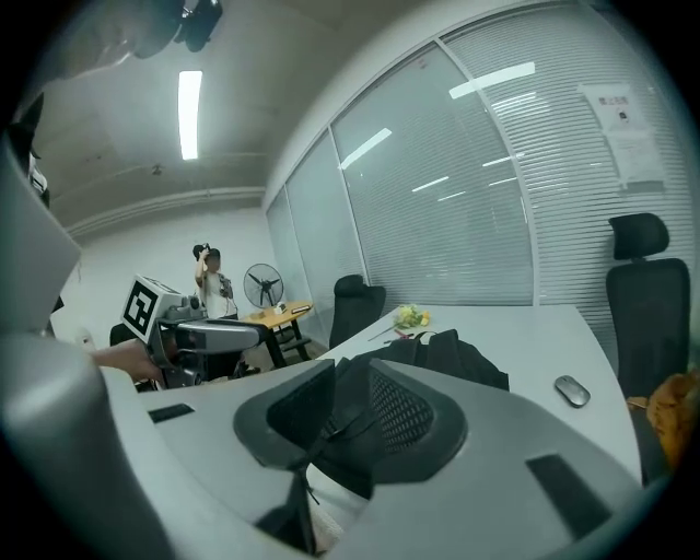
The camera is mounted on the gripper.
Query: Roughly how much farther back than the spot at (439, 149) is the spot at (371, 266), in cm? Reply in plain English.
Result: That's about 59.9 centimeters.
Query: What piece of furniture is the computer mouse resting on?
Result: The mouse is on the white table.
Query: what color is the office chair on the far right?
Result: Black
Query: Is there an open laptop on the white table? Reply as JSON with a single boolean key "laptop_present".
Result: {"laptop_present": false}
